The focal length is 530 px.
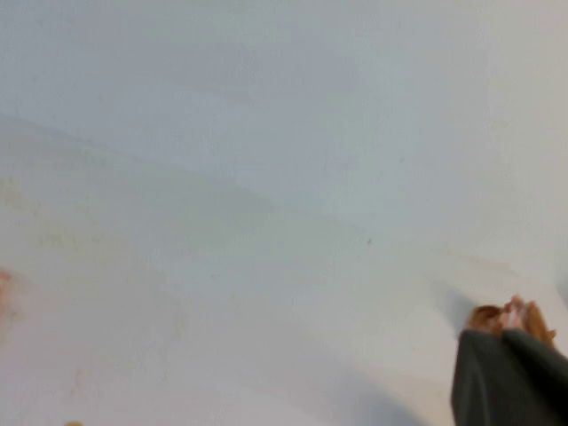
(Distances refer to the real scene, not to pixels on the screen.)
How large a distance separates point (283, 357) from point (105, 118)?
13.74 inches

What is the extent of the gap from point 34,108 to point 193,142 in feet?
0.604

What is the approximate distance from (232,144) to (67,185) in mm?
191

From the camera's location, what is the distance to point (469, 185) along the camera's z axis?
66.0 cm

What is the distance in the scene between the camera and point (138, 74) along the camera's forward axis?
0.595 m

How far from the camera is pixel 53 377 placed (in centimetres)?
39.3

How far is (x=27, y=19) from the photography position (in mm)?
566

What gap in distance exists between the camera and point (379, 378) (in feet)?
1.664

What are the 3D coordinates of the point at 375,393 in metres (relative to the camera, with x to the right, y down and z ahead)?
(0.090, 0.159, 0.491)

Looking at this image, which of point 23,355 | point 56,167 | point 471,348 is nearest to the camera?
point 471,348

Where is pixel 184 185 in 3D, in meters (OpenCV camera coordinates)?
(-0.108, -0.039, 0.622)

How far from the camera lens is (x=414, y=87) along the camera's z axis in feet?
1.925

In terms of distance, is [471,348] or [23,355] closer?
[471,348]

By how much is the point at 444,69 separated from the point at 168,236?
0.340m

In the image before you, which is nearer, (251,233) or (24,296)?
(24,296)

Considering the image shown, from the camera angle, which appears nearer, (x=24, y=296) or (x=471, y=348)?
(x=471, y=348)

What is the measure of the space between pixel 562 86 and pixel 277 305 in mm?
384

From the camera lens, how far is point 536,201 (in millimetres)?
671

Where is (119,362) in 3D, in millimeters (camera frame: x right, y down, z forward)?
(-123, 112, 421)

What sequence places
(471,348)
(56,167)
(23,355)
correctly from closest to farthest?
1. (471,348)
2. (23,355)
3. (56,167)

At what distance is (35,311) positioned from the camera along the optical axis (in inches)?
16.95

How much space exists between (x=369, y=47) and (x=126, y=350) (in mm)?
382

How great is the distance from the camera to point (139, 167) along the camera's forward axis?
0.620m
